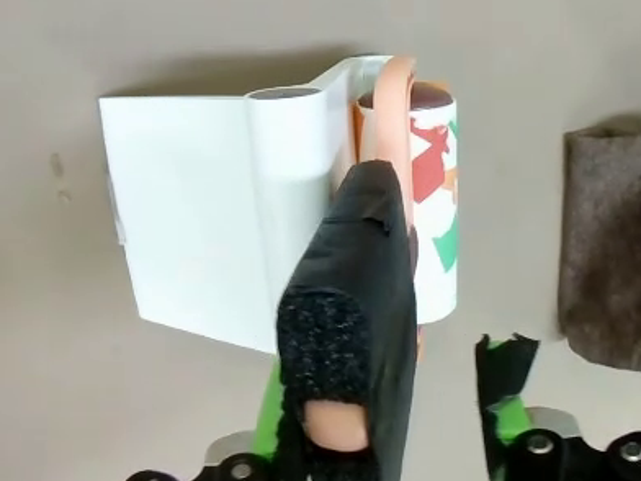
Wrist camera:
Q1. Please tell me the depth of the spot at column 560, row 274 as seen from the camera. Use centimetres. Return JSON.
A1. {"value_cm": 37.5}

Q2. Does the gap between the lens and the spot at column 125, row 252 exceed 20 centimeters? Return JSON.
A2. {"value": true}

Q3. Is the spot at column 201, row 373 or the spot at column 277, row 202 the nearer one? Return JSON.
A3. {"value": "spot at column 277, row 202"}

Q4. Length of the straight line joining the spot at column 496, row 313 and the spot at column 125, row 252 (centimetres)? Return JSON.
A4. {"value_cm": 22.9}

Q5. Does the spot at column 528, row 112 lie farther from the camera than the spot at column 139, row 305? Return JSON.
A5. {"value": true}

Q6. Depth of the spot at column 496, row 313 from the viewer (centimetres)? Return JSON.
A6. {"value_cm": 36.1}

